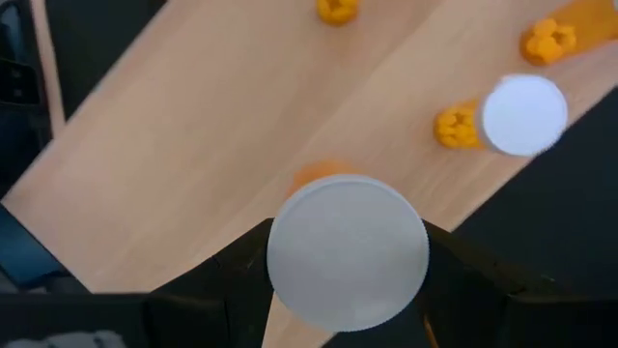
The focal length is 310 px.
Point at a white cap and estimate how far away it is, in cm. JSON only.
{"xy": [522, 119], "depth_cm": 10.0}
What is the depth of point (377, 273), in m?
0.09
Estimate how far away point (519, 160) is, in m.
0.16
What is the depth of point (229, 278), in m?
0.06
